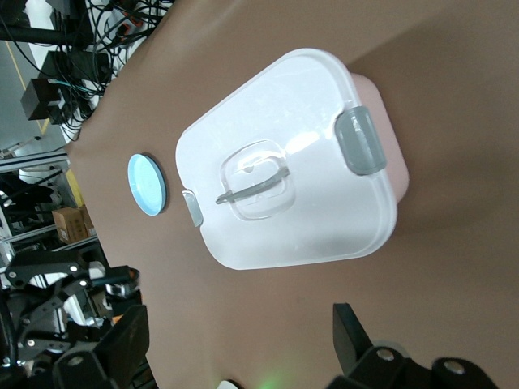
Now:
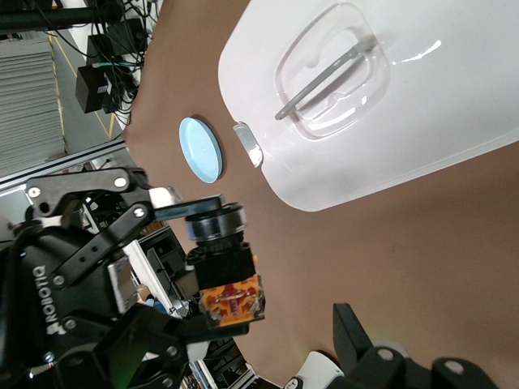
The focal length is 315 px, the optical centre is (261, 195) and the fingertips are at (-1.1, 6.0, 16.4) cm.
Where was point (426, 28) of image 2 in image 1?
[316, 180]
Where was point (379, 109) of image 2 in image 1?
[288, 214]
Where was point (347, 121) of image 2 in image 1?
[267, 215]
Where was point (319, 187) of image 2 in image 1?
[243, 254]
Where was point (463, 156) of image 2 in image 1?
[331, 258]
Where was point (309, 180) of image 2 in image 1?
[236, 247]
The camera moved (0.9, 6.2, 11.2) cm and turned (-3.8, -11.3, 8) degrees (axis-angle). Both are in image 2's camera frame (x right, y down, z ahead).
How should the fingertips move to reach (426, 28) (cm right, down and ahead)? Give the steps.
In image 1: (316, 180)
Lens distortion: small
Without the rotation = (316, 180) rotated by (3.8, 11.3, -8) degrees = (379, 145)
Parallax in y = 145 - 28 = 117 px
Pixels from centre = 145 - 195 = -50 px
Depth = (focal length * move down - pixels from centre * move ahead) / parallax = (315 * 6.2 - (-50) * 11.2) / 117 = (1953 - (-560)) / 117 = 2513 / 117 = 21.5 cm
Right of the camera ~ 11.4 cm
Down from the camera ~ -11.6 cm
From the fingertips = (right, down, depth) - fingertips = (11.4, -11.6, 21.5) - (-1.1, 6.0, 16.4) = (12.5, -17.6, 5.1) cm
Between the fingers? no
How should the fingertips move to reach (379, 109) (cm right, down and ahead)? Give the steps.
In image 1: (288, 214)
Lens distortion: small
Without the rotation = (288, 214) rotated by (3.8, 11.3, -8) degrees = (353, 185)
Parallax in y = 185 - 109 = 76 px
Pixels from centre = 185 - 195 = -10 px
Depth = (focal length * move down - pixels from centre * move ahead) / parallax = (315 * 6.2 - (-10) * 11.2) / 76 = (1953 - (-112)) / 76 = 2065 / 76 = 27.2 cm
Right of the camera ~ 10.3 cm
Down from the camera ~ -7.5 cm
From the fingertips = (right, down, depth) - fingertips = (10.3, -7.5, 27.2) - (-1.1, 6.0, 16.4) = (11.4, -13.5, 10.8) cm
Between the fingers? no
